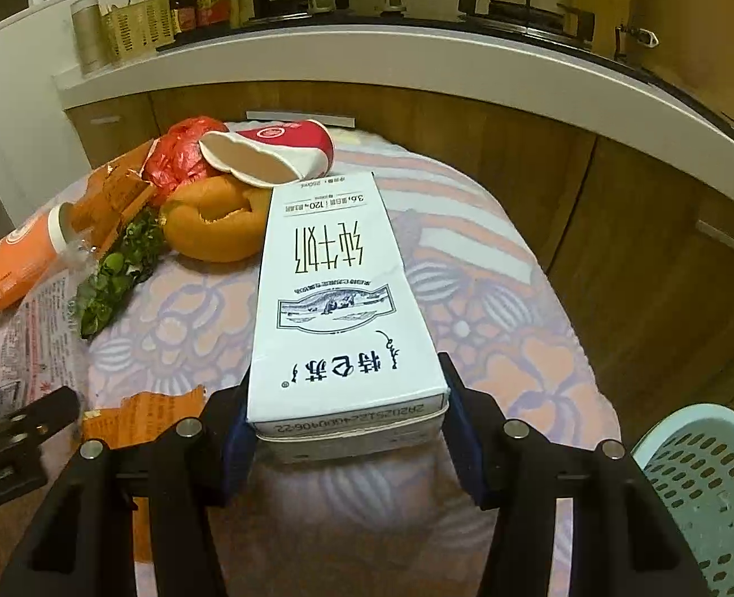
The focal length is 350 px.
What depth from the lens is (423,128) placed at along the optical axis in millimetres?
299

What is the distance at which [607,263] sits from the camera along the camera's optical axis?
1.013 ft

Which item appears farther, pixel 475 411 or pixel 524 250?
pixel 524 250

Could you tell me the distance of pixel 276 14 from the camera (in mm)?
446

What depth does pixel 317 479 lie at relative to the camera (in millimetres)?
127

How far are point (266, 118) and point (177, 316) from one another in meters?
0.27

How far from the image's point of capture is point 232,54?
0.953ft

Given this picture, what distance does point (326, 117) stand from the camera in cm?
31.9

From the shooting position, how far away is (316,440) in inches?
3.67

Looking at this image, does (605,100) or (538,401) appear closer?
(538,401)

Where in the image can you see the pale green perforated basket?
[712,498]

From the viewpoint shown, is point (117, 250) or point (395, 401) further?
point (117, 250)

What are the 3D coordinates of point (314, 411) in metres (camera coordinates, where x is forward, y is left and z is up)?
(0.085, 0.013, -0.029)

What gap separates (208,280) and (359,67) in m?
0.23

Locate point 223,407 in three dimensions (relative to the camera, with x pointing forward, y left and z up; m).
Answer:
(0.085, 0.038, -0.030)

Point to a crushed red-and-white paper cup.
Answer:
(277, 153)

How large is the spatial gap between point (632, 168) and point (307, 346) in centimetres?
31.2

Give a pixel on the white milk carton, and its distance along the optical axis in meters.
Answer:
(333, 294), 0.115 meters

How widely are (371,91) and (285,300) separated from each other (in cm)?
26.2

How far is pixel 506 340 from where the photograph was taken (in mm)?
166
